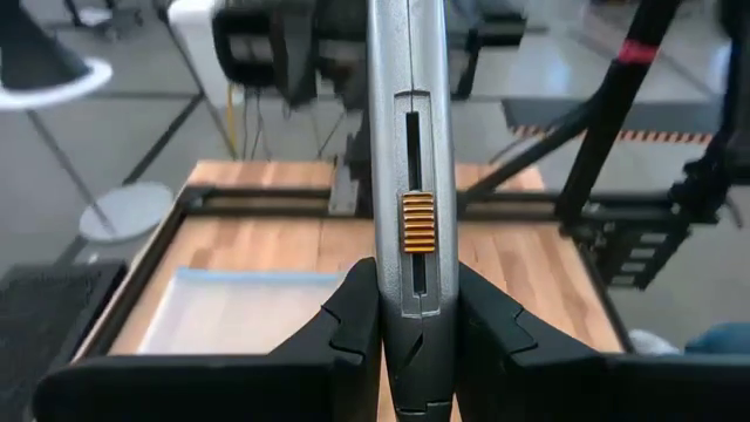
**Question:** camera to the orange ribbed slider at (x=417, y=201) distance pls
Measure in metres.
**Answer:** approximately 0.082 metres

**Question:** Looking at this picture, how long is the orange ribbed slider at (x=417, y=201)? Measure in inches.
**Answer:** approximately 0.5 inches

